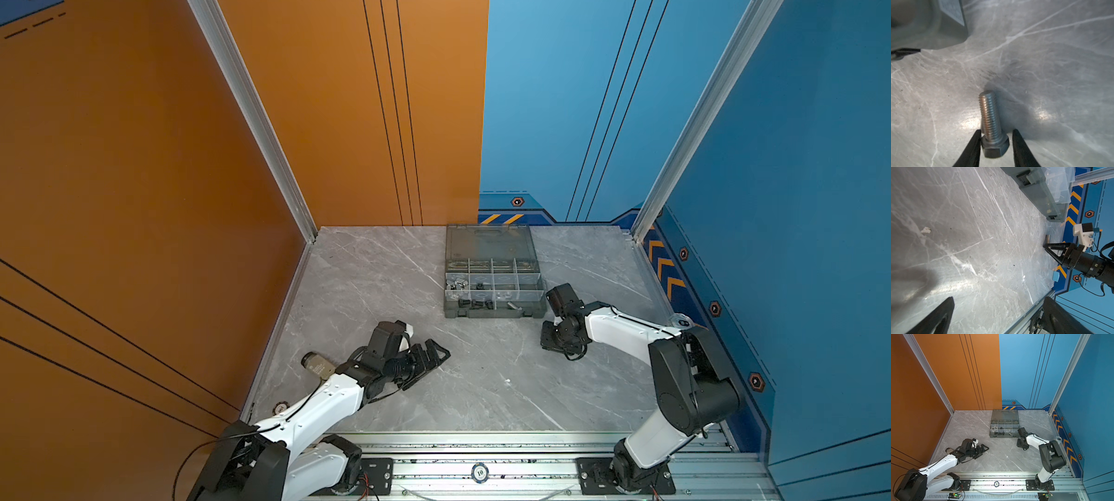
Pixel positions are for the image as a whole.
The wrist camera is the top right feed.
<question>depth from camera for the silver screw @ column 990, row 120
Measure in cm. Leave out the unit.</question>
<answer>8</answer>
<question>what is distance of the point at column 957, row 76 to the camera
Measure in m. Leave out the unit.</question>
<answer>0.09</answer>
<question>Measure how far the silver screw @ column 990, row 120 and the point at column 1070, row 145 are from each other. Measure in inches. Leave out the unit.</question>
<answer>3</answer>
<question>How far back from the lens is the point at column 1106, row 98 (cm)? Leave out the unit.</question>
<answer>8</answer>
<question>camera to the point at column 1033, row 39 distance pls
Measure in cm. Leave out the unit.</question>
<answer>8</answer>
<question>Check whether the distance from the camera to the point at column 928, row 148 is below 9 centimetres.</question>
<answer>No.</answer>
